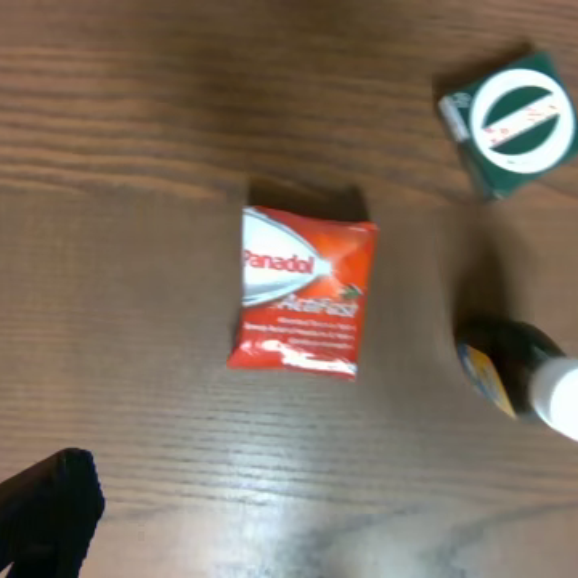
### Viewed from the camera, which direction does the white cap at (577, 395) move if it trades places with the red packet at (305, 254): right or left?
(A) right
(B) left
(B)

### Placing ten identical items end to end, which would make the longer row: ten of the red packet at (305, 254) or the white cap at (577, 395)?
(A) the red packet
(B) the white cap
(A)

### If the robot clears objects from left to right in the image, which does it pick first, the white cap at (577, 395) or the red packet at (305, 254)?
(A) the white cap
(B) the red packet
(B)

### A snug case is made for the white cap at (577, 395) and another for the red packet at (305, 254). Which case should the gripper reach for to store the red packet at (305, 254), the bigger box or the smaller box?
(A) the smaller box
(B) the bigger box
(B)

